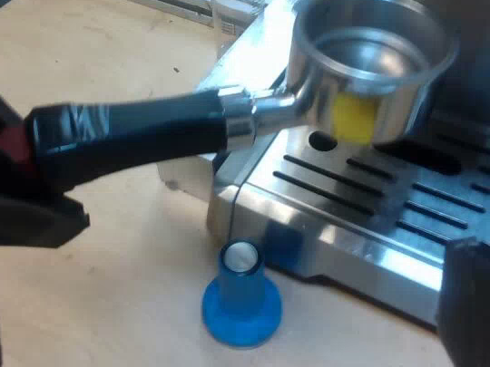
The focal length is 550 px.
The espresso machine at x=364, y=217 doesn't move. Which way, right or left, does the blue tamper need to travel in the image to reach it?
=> right
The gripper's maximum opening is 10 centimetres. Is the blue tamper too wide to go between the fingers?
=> No.
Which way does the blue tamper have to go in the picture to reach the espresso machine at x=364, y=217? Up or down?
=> up
